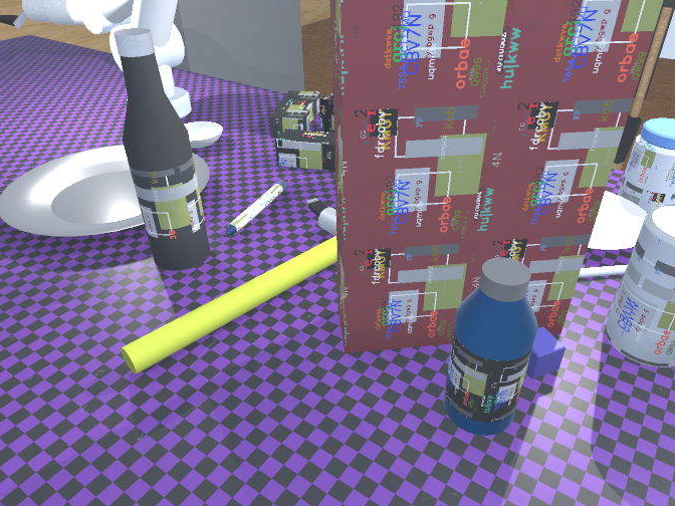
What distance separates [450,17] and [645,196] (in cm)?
44.3

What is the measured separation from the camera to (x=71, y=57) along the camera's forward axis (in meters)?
1.27

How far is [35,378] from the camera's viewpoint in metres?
0.44

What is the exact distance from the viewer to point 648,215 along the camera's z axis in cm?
40.5

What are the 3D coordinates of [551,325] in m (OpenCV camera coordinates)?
(0.190, 0.064, 0.460)

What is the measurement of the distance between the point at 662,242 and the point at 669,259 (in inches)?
0.53

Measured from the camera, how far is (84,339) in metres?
0.47

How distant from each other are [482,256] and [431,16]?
7.25 inches

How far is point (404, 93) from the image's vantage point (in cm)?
32.9

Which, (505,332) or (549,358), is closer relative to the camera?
(505,332)

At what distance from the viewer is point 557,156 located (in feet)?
1.20

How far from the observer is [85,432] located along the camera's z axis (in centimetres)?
39.4

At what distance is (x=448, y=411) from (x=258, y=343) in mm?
174

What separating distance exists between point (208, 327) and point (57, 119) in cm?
66.9

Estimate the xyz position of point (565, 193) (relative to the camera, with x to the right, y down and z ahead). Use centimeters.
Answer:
(16.7, -4.4, 38.2)

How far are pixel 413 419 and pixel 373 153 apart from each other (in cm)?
20.1

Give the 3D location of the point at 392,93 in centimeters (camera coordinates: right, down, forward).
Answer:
(3.4, -10.0, 32.8)

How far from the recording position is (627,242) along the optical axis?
564mm

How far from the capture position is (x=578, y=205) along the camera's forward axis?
39.0 centimetres
